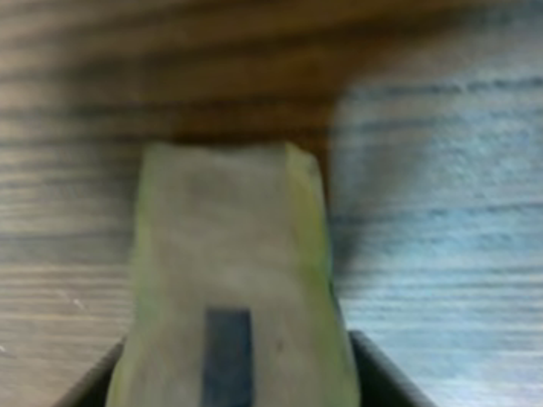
The estimated depth of the point at 302,279 from the camera is 0.072 m.
Measured from the camera, the closer of the point at 514,34 and the point at 459,247 is the point at 514,34.
From the point at 459,247 to the point at 302,279 it is 0.034 m.
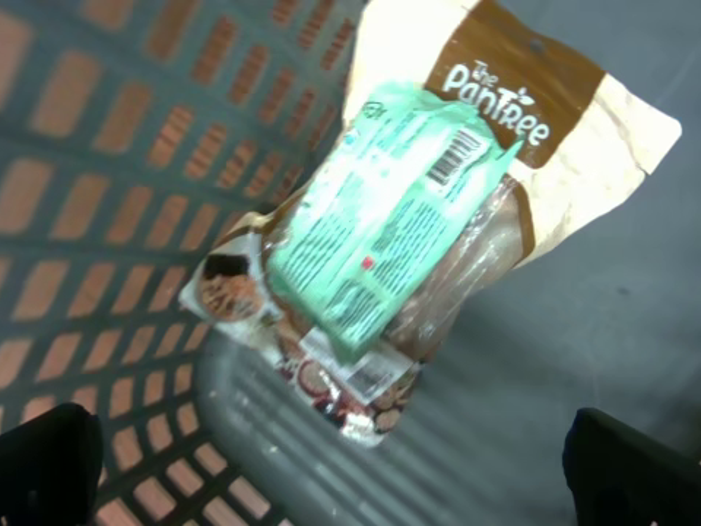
The estimated depth of the point at 557,311 from the camera is 0.243 m.
From the point at 231,405 to the point at 571,186 it is 0.230 m.
